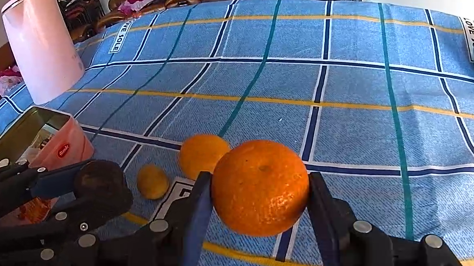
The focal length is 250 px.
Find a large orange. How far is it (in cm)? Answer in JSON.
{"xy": [260, 187], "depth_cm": 9.8}
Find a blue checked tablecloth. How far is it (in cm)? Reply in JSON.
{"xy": [336, 85], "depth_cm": 26.2}
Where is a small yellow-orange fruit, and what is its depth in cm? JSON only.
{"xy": [152, 181], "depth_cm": 16.9}
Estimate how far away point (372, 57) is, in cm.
28.7
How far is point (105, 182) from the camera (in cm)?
12.8
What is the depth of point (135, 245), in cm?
6.3
